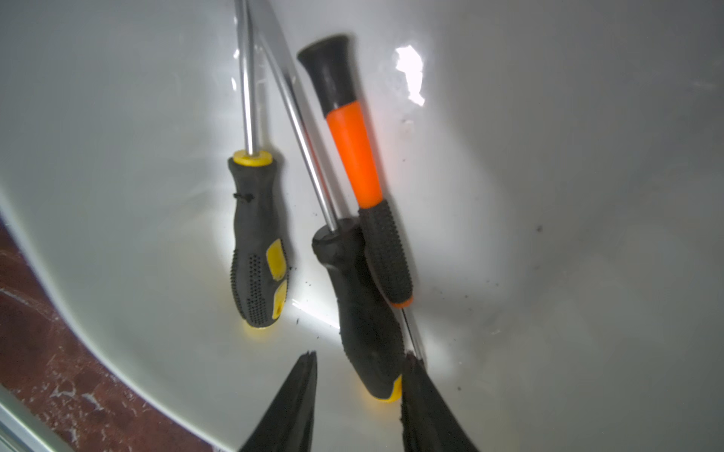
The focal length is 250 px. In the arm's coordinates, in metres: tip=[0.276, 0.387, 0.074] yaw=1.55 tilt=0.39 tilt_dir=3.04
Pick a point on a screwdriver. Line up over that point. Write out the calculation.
Screwdriver: at (360, 305)
Spot straight below the gripper: (356, 339)
Error right in the picture ≈ 0.002 m
Error up in the picture ≈ 0.015 m
Picture right, in the arm's axes = (cos(yaw), sin(yaw)) = (cos(1.55), sin(1.55)) = (0.021, 1.000)
Picture up, in the arm's axes = (-sin(yaw), cos(yaw)) = (-1.000, 0.021)
Move = error right · picture right + error up · picture up = 0.002 · (0.021, 1.000) + 0.015 · (-1.000, 0.021) = (-0.015, 0.002) m
Target = tip + move = (0.276, 0.387) + (-0.015, 0.002) = (0.261, 0.389) m
Length of the move = √((-0.015)² + 0.002²) = 0.015 m
Already lined up (within 0.02 m)? 0.015 < 0.02, so yes
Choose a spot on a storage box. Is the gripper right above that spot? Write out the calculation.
Storage box: at (117, 117)
Spot straight below the gripper: (356, 339)
Error right in the picture ≈ -0.077 m
Error up in the picture ≈ 0.081 m
Picture right, in the arm's axes = (cos(yaw), sin(yaw)) = (cos(1.55), sin(1.55)) = (0.021, 1.000)
Picture up, in the arm's axes = (-sin(yaw), cos(yaw)) = (-1.000, 0.021)
Move = error right · picture right + error up · picture up = -0.077 · (0.021, 1.000) + 0.081 · (-1.000, 0.021) = (-0.083, -0.075) m
Target = tip + move = (0.276, 0.387) + (-0.083, -0.075) = (0.193, 0.312) m
Length of the move = √((-0.083)² + (-0.075)²) = 0.112 m
Lined up (within 0.02 m)? 0.112 ≥ 0.02, so no
